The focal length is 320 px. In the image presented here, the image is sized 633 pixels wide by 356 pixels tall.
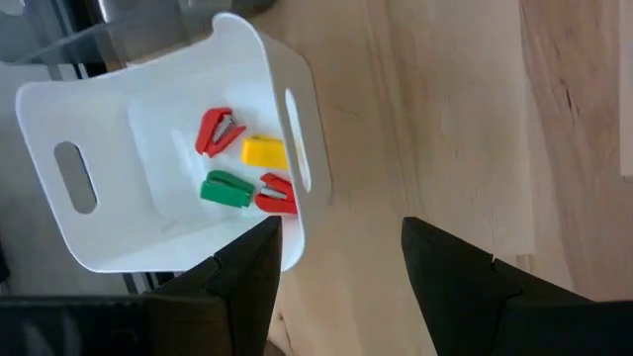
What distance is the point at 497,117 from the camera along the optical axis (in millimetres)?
194

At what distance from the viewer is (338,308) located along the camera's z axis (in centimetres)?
26.8

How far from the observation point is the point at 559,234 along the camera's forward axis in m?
0.199

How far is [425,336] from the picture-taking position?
0.814ft

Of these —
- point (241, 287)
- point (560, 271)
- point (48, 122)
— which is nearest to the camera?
point (241, 287)

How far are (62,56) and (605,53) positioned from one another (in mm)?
324

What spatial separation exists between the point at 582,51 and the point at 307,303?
256mm

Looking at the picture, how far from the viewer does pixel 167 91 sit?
0.850 feet

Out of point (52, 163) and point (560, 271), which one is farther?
point (52, 163)

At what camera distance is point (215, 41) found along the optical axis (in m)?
0.183

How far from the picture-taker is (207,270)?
6.9 centimetres

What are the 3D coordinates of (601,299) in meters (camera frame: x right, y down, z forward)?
(0.179, 0.075, 0.201)

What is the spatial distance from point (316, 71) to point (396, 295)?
0.177 metres

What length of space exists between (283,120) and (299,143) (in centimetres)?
3.2

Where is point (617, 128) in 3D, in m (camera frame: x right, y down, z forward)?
(0.166, -0.029, 0.176)

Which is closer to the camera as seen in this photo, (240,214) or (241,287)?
(241,287)

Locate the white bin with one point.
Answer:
(247, 40)

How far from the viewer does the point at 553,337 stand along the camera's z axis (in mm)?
46
